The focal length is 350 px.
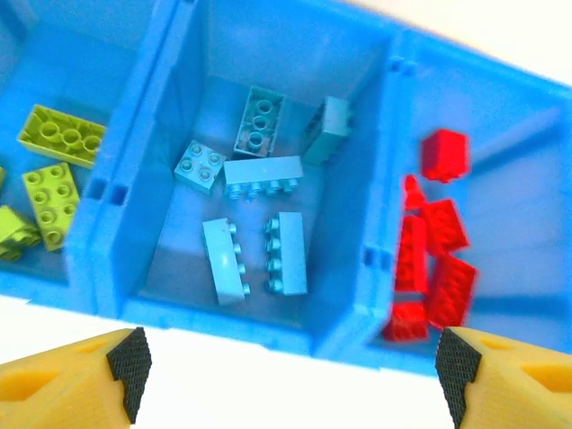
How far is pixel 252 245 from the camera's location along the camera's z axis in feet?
0.978

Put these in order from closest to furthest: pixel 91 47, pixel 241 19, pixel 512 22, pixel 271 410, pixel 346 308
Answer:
pixel 346 308 < pixel 241 19 < pixel 271 410 < pixel 91 47 < pixel 512 22

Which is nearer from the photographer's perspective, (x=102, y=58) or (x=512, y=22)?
(x=102, y=58)

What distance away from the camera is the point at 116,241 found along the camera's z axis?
18.2 cm

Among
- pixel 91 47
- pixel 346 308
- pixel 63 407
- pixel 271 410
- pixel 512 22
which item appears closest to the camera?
pixel 63 407

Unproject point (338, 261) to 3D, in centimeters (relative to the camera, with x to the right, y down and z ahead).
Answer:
(3.5, 3.1, 23.5)

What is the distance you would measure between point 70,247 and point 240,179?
0.134m

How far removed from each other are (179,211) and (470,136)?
0.918ft

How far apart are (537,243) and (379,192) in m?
0.149

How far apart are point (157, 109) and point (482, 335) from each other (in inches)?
7.40

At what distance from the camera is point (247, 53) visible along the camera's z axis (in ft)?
0.936

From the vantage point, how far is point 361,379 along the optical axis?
298 mm

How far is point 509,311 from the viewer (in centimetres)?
27.4

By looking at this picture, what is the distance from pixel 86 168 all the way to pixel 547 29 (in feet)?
1.475

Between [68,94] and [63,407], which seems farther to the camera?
[68,94]

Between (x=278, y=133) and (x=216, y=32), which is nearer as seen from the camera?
(x=216, y=32)

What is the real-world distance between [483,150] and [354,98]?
0.506 feet

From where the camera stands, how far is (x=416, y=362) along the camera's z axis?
254 mm

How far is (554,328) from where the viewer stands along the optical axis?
237mm

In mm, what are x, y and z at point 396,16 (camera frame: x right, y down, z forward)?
(113, -203, 359)

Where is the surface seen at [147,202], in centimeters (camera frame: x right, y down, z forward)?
(-8.8, -0.7, 22.4)

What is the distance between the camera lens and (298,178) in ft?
0.956

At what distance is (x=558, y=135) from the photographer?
0.274 metres
